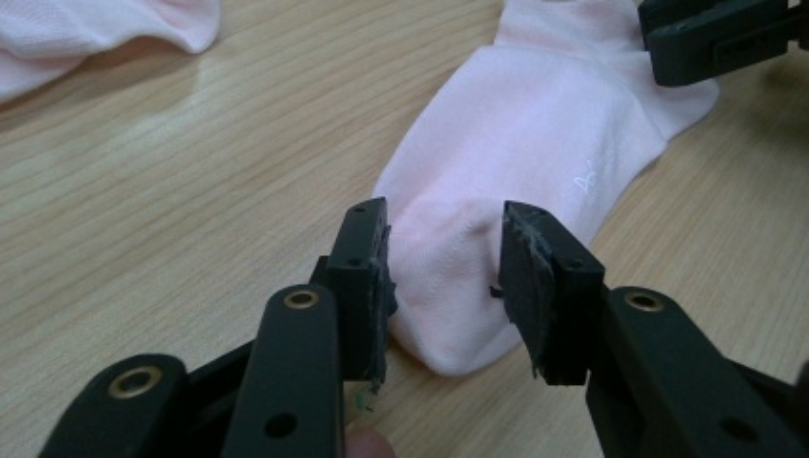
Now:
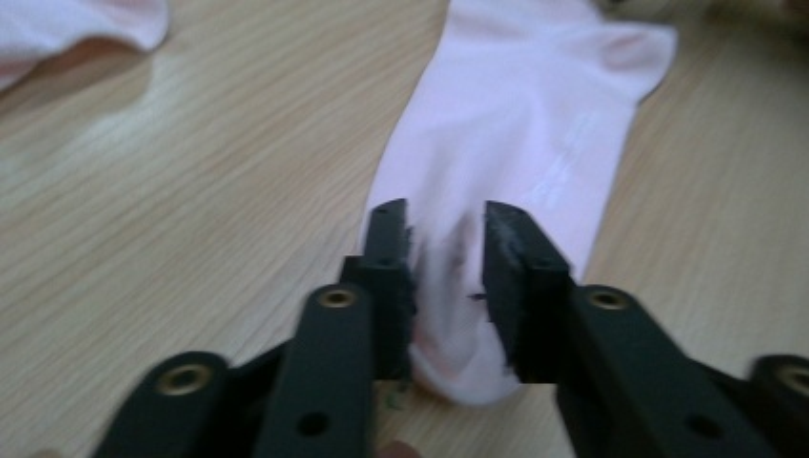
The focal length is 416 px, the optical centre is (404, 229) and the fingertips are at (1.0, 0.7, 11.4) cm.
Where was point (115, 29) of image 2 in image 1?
[166, 29]
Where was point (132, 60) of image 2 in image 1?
[180, 62]
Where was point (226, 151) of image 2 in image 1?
[263, 164]
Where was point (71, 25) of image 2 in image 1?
[123, 23]
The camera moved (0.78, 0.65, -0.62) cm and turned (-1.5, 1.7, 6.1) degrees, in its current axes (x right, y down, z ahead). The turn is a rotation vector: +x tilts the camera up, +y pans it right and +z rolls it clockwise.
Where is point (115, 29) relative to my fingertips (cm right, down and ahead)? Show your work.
Match in image 1: (166, 29)
Lens distortion: small
With the camera's turn undone = (166, 29) rotated by (1.5, -1.7, -6.1) degrees = (125, 40)
Shift in y = 40 - 29 = 11 px
Pixels from centre = 40 - 229 = -189 px
Depth = (focal length * move down - pixels from centre * move ahead) / shift = (416 * 0.65 - (-189) * (-0.62)) / 11 = (270.4 - 117.18) / 11 = 153.22 / 11 = 13.9 cm
Right of the camera ≈ -9.8 cm
Down from the camera ≈ -6.8 cm
From the fingertips = (right, down, depth) - fingertips = (-9.8, -6.8, 13.9) - (1.0, 0.7, 11.4) = (-10.8, -7.5, 2.5) cm
Between the fingers? no
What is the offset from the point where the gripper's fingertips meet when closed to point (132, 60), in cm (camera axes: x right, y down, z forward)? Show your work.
Match in image 1: (180, 62)
Lens distortion: small
With the camera's turn undone = (180, 62) rotated by (1.5, -1.7, -6.1) degrees = (144, 72)
Shift in x = 144 - 132 = 12 px
Pixels from centre = 144 - 404 = -260 px
Depth = (focal length * move right - pixels from centre * move ahead) / shift = (416 * 0.78 - (-260) * (-0.62)) / 12 = (324.48 - 161.2) / 12 = 163.28 / 12 = 13.6 cm
Right of the camera = (x - centre x) * depth / focal length = (132 - 404) * 13.6 / 416 = -8.9 cm
Down from the camera = (y - centre y) * depth / focal length = (60 - 229) * 13.6 / 416 = -5.5 cm
From the fingertips = (right, down, depth) - fingertips = (-8.9, -5.5, 13.6) - (1.0, 0.7, 11.4) = (-9.9, -6.2, 2.2) cm
Between the fingers? no
